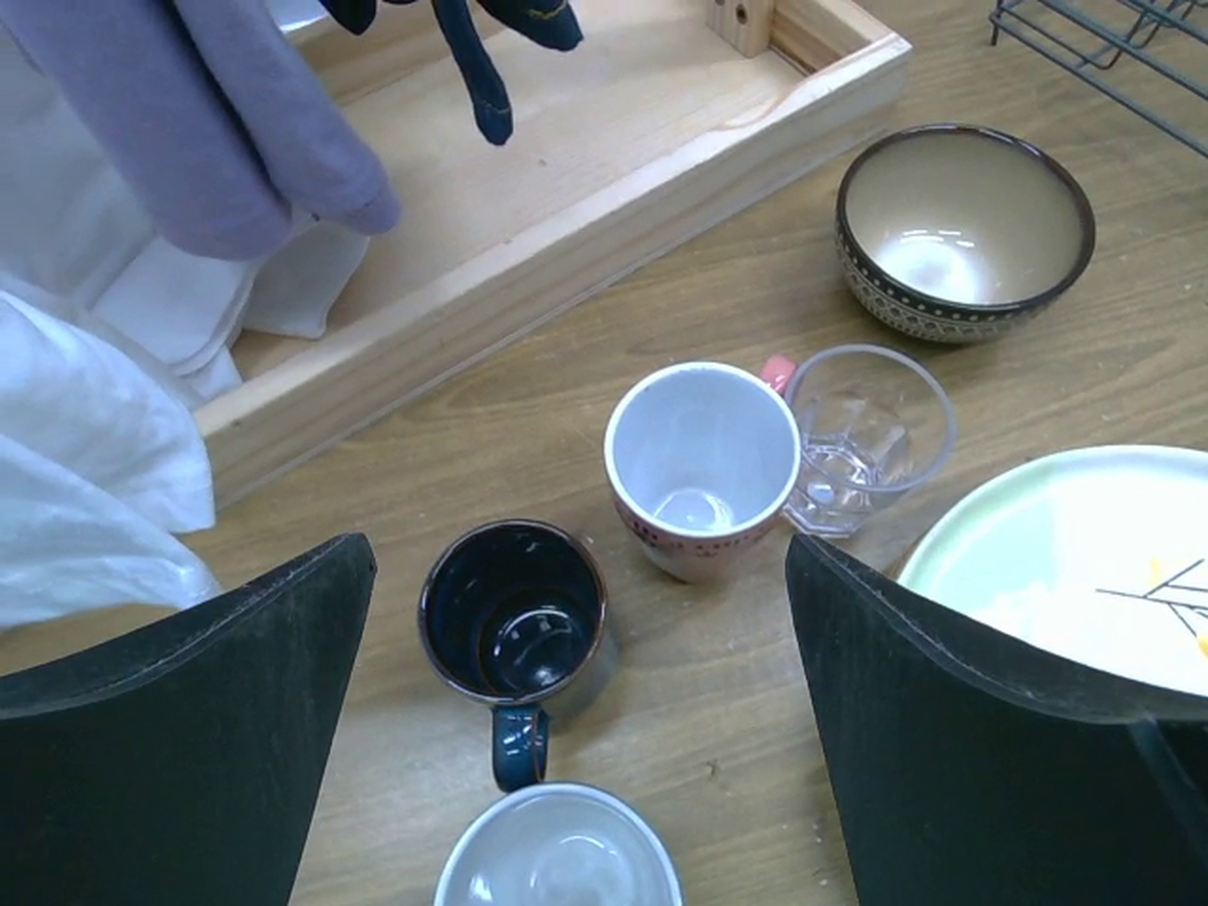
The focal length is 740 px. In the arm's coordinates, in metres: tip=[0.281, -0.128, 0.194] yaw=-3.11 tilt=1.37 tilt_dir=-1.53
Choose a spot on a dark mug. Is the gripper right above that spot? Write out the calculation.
Dark mug: pixel (510, 614)
Going straight down, the gripper lands at: (617, 711)
Error right in the picture ≈ -0.043 m
Error up in the picture ≈ 0.036 m
Picture right, in the arm's axes = (cos(yaw), sin(yaw)) = (cos(-3.11), sin(-3.11)) = (-1.000, -0.032)
Picture up, in the arm's axes = (-sin(yaw), cos(yaw)) = (0.032, -1.000)
Move = error right × picture right + error up × picture up = -0.043 × (-1.000, -0.032) + 0.036 × (0.032, -1.000) = (0.044, -0.035) m
Goal = tip + move = (0.281, -0.128) + (0.044, -0.035) = (0.325, -0.163) m
Distance to move = √(0.044² + (-0.035)²) = 0.056 m
Lined up (within 0.02 m)? 0.056 ≥ 0.02, so no
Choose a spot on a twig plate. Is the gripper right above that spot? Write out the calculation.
Twig plate: pixel (1076, 565)
Going straight down, the gripper lands at: (617, 711)
Error right in the picture ≈ 0.174 m
Error up in the picture ≈ 0.041 m
Picture right, in the arm's axes = (cos(yaw), sin(yaw)) = (cos(-3.11), sin(-3.11)) = (-1.000, -0.032)
Picture up, in the arm's axes = (-sin(yaw), cos(yaw)) = (0.032, -1.000)
Move = error right × picture right + error up × picture up = 0.174 × (-1.000, -0.032) + 0.041 × (0.032, -1.000) = (-0.173, -0.047) m
Goal = tip + move = (0.281, -0.128) + (-0.173, -0.047) = (0.108, -0.175) m
Distance to move = √((-0.173)² + (-0.047)²) = 0.179 m
Lined up (within 0.02 m)? 0.179 ≥ 0.02, so no
